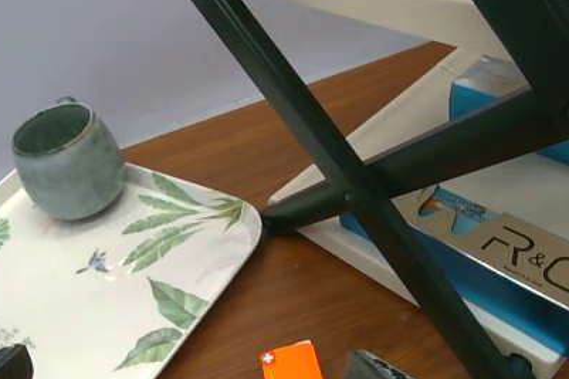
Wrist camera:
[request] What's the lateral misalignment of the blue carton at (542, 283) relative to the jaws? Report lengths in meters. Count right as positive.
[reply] +0.196
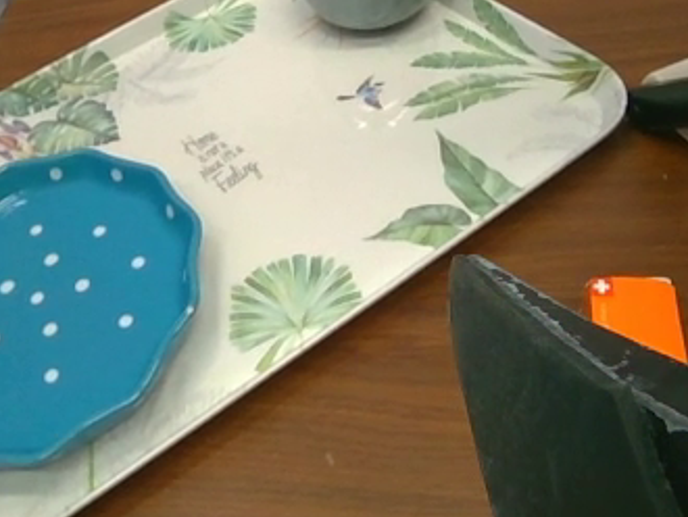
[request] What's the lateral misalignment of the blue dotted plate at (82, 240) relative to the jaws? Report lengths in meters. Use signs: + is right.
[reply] -0.088
